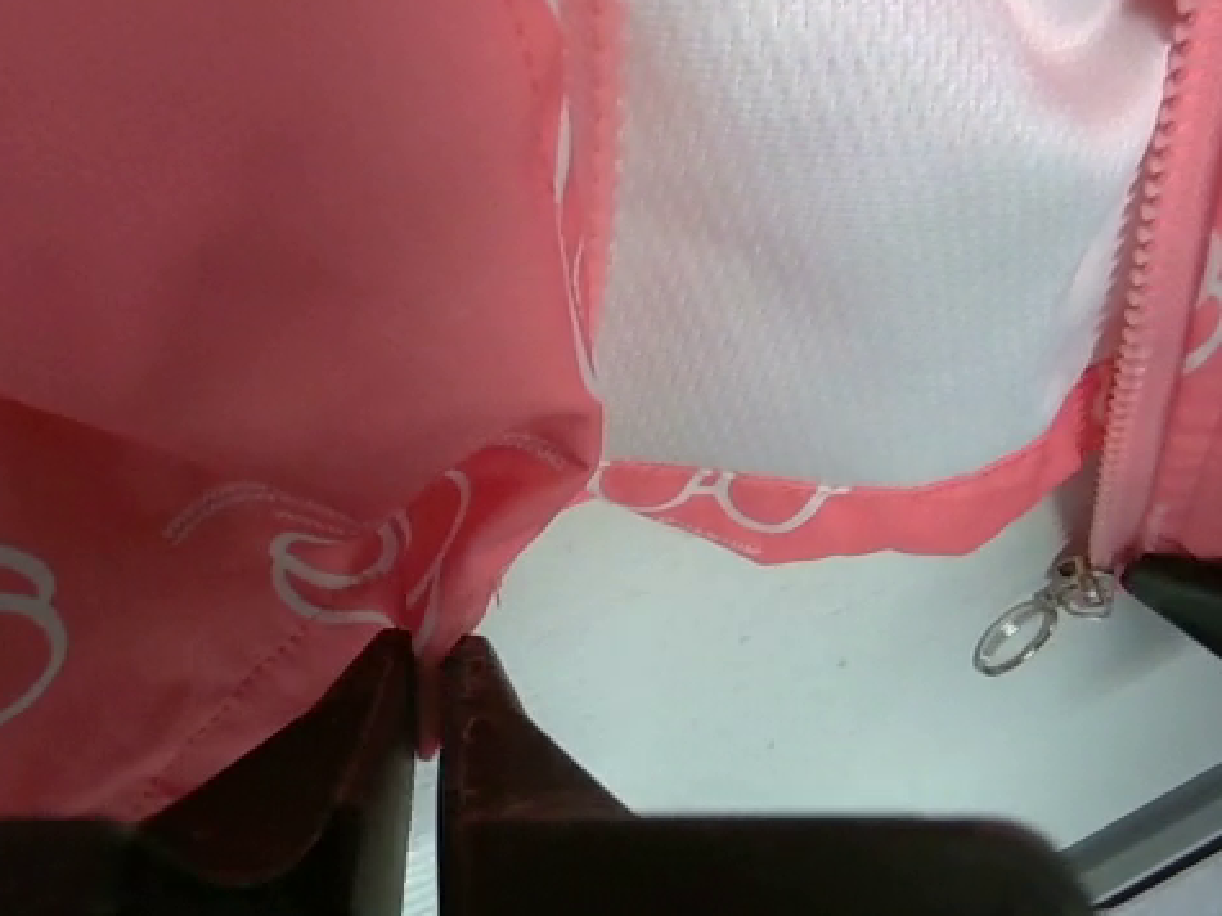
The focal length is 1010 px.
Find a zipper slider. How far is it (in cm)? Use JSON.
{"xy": [1079, 590], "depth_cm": 22.9}
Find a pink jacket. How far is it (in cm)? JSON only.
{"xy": [168, 289], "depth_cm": 9.6}
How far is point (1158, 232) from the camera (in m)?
0.149
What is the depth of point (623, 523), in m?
0.166
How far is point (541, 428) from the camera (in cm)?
12.1
